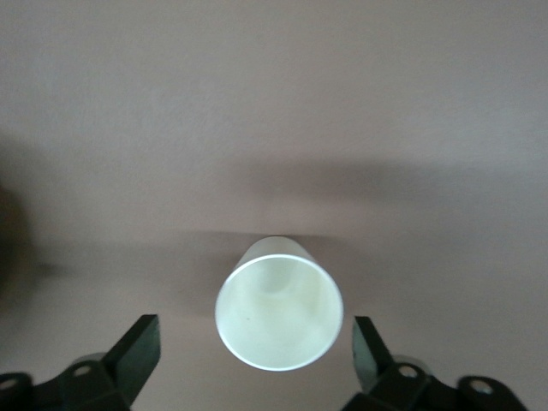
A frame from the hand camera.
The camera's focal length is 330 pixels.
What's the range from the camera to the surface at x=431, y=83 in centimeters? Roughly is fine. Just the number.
26

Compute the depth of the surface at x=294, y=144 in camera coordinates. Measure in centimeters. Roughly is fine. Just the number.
26

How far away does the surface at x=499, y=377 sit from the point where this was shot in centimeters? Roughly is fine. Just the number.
31

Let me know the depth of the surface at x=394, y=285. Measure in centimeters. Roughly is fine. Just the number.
29

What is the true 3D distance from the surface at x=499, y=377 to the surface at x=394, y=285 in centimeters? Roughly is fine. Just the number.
14

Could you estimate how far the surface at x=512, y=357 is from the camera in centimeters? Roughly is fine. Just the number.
30

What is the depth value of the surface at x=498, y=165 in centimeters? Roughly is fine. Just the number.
27

